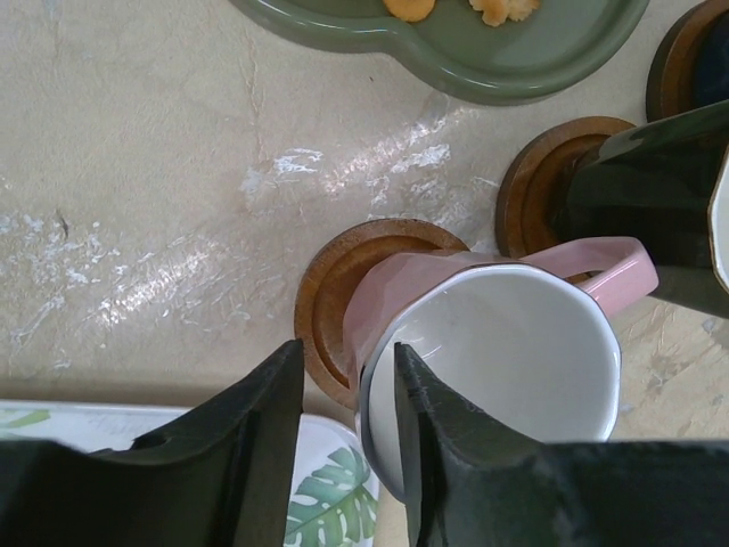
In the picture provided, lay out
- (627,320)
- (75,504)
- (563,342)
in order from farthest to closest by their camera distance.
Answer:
1. (627,320)
2. (563,342)
3. (75,504)

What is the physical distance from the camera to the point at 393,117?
0.232 metres

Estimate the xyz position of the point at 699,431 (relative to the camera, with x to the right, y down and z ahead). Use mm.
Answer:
(220, 103, 294)

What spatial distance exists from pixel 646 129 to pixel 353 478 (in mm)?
227

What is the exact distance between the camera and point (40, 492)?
3.2 centimetres

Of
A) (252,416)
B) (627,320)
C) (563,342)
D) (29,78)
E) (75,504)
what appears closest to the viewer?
(75,504)

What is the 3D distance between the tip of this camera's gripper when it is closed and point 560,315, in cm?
7.0

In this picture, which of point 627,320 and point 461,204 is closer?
point 461,204

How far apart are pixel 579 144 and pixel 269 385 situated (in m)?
0.216

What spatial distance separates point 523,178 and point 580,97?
0.198ft

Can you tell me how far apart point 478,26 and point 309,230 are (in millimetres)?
137

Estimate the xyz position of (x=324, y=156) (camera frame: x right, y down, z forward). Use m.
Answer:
(-0.025, -0.062, 0.229)

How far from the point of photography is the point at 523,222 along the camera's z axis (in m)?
0.240

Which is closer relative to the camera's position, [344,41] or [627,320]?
[344,41]

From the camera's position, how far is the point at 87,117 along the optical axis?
209mm

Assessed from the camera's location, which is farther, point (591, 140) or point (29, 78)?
point (591, 140)

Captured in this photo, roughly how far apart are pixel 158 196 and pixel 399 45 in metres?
0.141

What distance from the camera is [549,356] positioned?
15.4 cm

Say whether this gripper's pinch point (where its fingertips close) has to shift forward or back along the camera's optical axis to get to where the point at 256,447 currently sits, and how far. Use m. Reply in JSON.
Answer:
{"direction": "back", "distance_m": 0.071}

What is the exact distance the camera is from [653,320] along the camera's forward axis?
0.903 ft

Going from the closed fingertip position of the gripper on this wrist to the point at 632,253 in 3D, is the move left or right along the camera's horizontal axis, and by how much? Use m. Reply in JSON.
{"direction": "right", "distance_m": 0.095}

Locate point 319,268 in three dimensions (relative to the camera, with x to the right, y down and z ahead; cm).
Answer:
(-2.7, -0.5, 22.8)

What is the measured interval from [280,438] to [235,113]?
0.175 metres

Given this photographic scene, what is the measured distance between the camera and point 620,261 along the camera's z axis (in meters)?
0.147

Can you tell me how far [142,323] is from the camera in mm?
228

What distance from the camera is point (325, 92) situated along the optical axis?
22.5cm

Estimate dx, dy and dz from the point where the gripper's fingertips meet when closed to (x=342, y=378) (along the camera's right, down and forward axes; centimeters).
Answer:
(-0.8, 3.0, 9.0)
